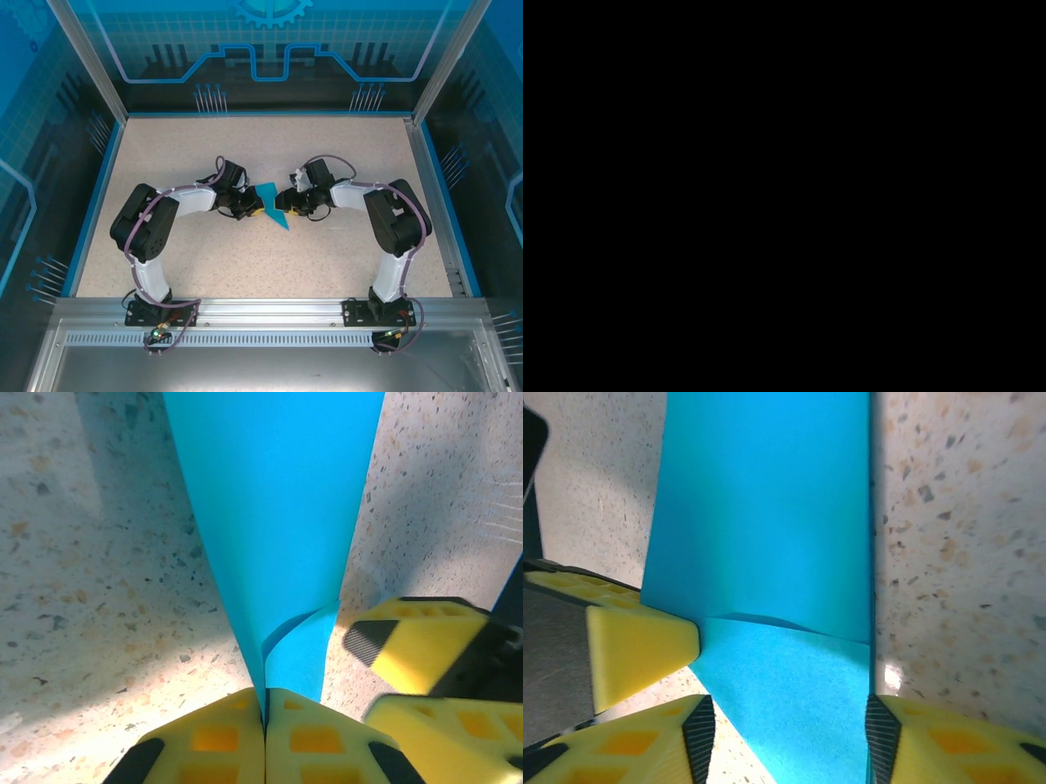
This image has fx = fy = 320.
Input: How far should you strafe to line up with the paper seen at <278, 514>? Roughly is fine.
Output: right: 4 millimeters
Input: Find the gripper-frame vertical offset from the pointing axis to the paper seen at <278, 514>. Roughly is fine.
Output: up: 48 millimeters
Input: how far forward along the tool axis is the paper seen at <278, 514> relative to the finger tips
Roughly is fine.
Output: 29 millimeters
